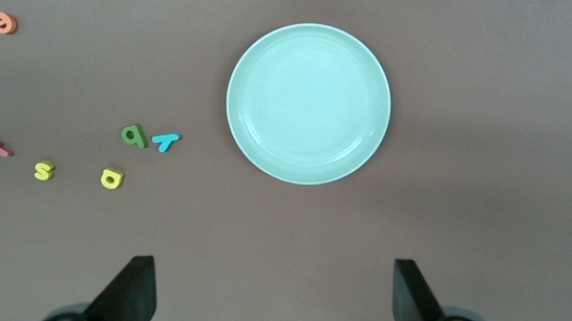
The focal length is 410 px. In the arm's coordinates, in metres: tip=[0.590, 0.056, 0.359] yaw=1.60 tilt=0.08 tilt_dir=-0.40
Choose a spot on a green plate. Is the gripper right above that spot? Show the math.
Green plate: pixel (308, 103)
Spot straight below the gripper: (303, 113)
Error right in the image ≈ 0.005 m
Error up in the image ≈ 0.014 m
Image right, in the arm's axes = (cos(yaw), sin(yaw)) = (cos(1.60), sin(1.60)) = (-0.029, 1.000)
Image up, in the arm's axes = (-sin(yaw), cos(yaw)) = (-1.000, -0.029)
Move = error right × image right + error up × image up = 0.005 × (-0.029, 1.000) + 0.014 × (-1.000, -0.029) = (-0.014, 0.005) m
Goal = tip + move = (0.590, 0.056) + (-0.014, 0.005) = (0.576, 0.061) m
Distance to move = √((-0.014)² + 0.005²) = 0.015 m
Lined up (within 0.02 m)? 0.015 < 0.02, so yes
